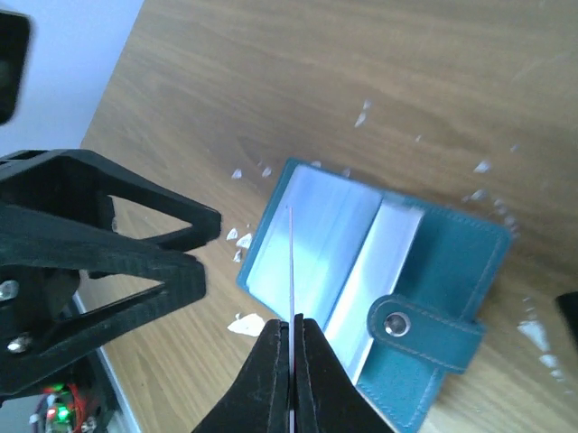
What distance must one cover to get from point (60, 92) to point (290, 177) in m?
0.463

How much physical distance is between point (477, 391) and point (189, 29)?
43.2cm

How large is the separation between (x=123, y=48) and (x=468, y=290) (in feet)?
1.807

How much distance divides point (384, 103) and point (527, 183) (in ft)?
0.323

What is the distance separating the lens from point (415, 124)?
0.212 metres

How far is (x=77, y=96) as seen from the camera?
537mm

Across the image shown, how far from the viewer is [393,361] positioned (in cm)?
16.8

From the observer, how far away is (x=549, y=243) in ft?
0.528

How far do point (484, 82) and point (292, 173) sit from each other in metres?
0.129

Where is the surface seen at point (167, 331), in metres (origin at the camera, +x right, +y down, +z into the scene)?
(-0.110, 0.102, 0.315)

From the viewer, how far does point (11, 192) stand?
0.424ft

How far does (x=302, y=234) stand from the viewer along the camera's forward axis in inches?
9.07

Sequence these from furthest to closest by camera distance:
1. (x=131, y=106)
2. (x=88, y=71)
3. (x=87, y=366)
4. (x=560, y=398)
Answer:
(x=88, y=71) > (x=131, y=106) > (x=87, y=366) > (x=560, y=398)

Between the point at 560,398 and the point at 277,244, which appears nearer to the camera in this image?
the point at 560,398

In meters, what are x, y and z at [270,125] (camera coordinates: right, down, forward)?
(-0.016, -0.075, 0.288)

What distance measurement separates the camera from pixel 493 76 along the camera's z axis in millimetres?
191

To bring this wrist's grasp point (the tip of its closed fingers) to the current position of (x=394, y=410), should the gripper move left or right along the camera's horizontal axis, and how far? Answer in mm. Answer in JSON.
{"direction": "right", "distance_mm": 48}

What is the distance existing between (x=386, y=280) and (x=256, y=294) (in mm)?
100

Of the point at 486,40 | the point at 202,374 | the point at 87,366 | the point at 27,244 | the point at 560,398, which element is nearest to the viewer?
the point at 27,244

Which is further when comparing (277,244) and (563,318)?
(277,244)

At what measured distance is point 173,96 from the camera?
0.391m

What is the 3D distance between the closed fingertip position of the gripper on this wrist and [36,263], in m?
0.081

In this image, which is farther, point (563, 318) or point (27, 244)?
point (563, 318)

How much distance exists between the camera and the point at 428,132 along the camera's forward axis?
0.678 ft

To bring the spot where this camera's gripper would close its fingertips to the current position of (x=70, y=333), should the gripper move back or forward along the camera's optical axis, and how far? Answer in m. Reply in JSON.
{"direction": "forward", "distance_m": 0.027}

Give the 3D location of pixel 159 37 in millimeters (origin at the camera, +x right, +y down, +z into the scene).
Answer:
(-166, -229, 444)

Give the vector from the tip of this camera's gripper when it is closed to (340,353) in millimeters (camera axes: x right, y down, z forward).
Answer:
(26, 39, 93)
